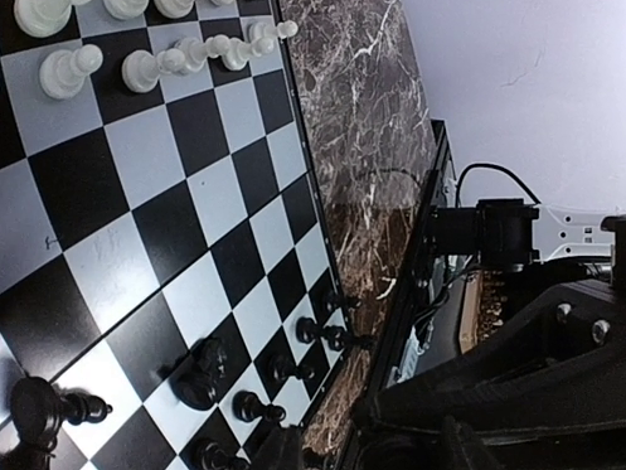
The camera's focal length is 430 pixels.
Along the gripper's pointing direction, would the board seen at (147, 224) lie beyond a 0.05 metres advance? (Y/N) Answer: Y.
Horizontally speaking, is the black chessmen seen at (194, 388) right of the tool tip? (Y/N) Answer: N.
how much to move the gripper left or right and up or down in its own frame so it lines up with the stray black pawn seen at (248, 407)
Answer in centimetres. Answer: To line the gripper up with the stray black pawn seen at (248, 407) in its own frame, it should move 5.6 centimetres left and 7.2 centimetres down.
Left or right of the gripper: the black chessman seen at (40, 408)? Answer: Left for the black chessman seen at (40, 408).
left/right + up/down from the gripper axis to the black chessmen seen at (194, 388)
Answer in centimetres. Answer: The in-plane displacement from the gripper axis to the black chessmen seen at (194, 388) amounts to 6.7 centimetres left and 3.5 centimetres down.
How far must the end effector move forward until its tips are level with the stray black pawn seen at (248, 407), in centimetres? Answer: About 7.0 centimetres, forward only.
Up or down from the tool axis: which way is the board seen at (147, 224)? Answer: In the gripper frame, pointing straight at the board seen at (147, 224) requires the gripper to move up.
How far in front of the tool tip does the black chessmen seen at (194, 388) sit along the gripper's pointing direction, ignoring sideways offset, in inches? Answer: The black chessmen seen at (194, 388) is 1.8 inches ahead.
